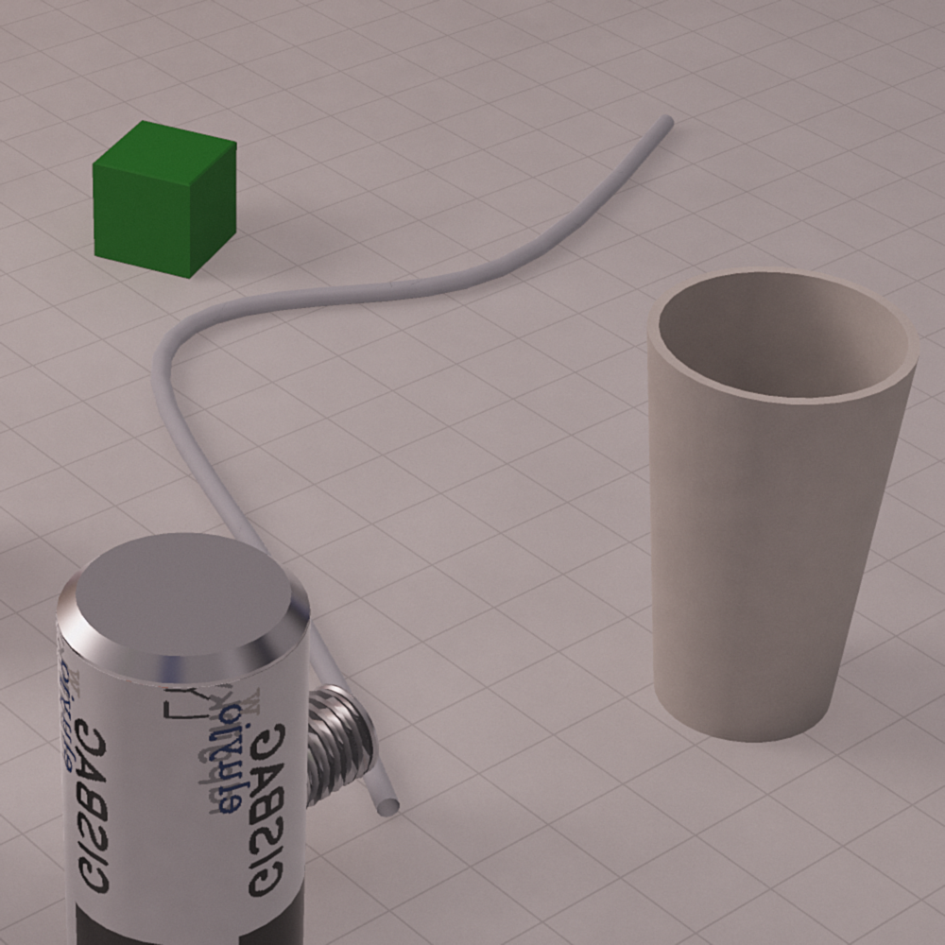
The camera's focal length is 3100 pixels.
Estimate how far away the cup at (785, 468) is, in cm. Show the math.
Real size ≈ 12.6 cm
Opposite edges: (782, 268), (790, 737)
Apparent size = √((790 − 782)² + (737 − 268)²) = 469 px
Distance from the camera = focal length × real size ÷ apparent size = 3100 × 12.6 ÷ 469 = 83.3 cm
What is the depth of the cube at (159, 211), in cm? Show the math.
Real size ≈ 4.9 cm
Opposite edges: (147, 268), (179, 128)
Apparent size = √((179 − 147)² + (268 − 128)²) = 144 px
Distance from the camera = focal length × real size ÷ apparent size = 3100 × 4.9 ÷ 144 = 105.5 cm
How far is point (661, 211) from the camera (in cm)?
108.8
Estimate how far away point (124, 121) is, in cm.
112.8
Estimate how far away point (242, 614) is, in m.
0.643
